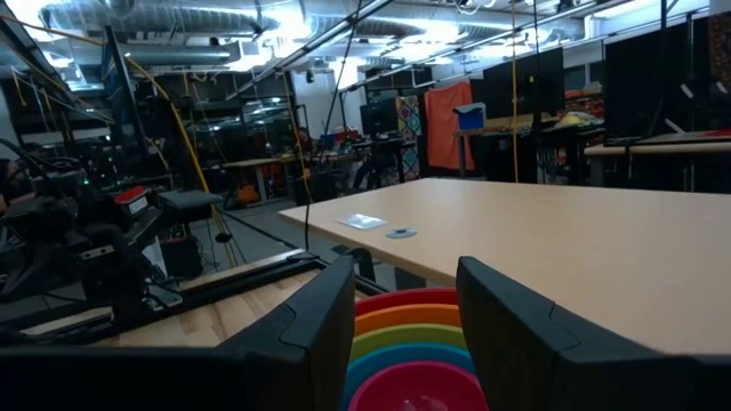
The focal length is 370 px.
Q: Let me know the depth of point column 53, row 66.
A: 11.2 ft
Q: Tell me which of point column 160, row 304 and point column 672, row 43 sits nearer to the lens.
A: point column 160, row 304
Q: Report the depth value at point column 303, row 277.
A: 2.6 ft
